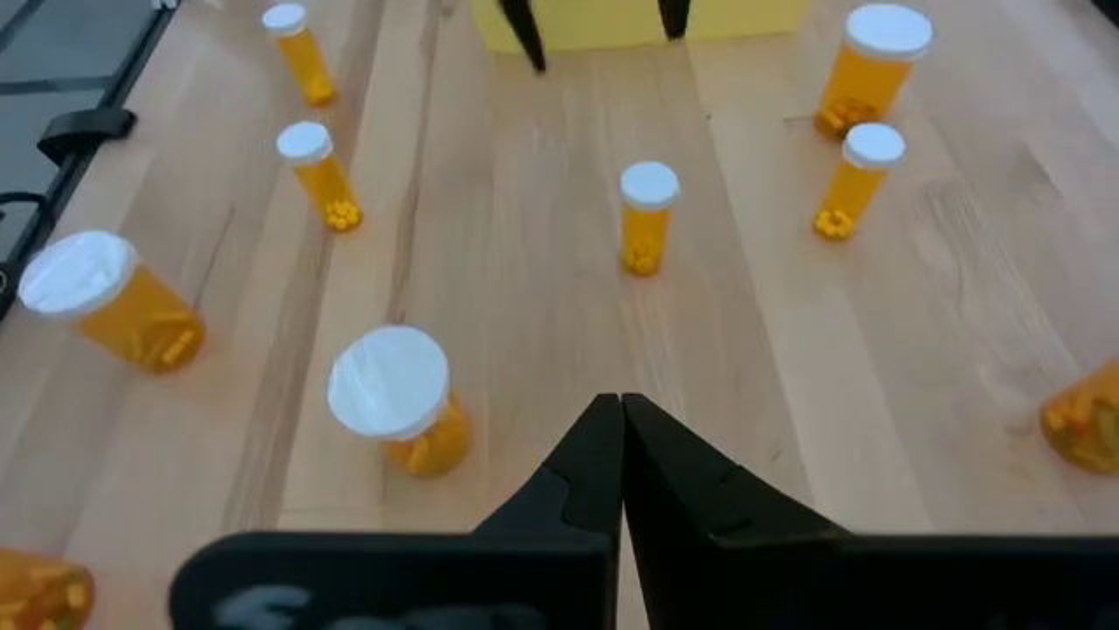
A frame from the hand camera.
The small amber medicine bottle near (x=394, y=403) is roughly 3.7 centimeters across.
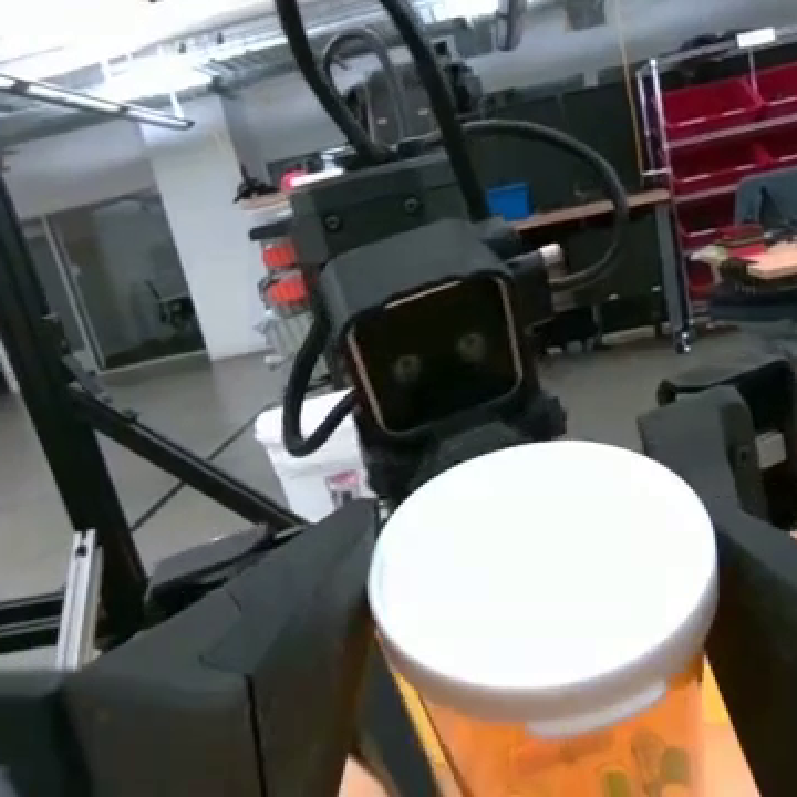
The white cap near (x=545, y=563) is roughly 4.2 centimeters across.
